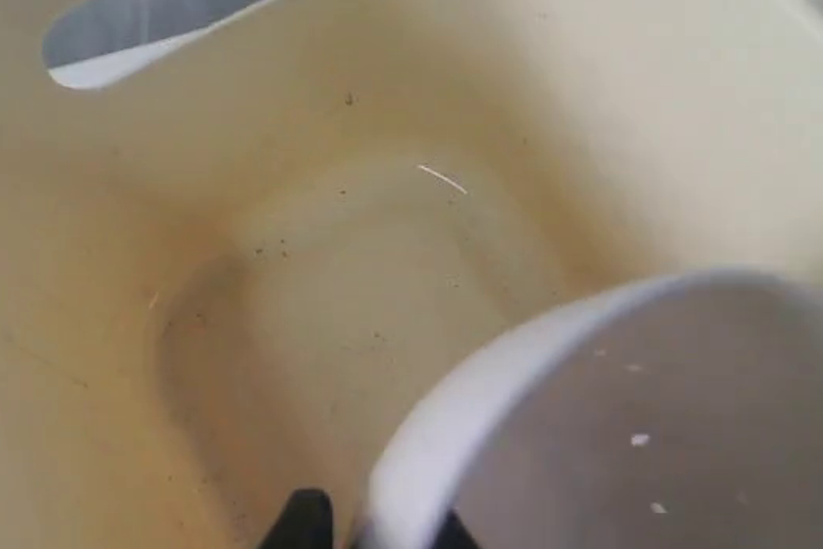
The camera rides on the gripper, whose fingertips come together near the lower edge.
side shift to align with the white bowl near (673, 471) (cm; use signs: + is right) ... +6
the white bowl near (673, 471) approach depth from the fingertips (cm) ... 4
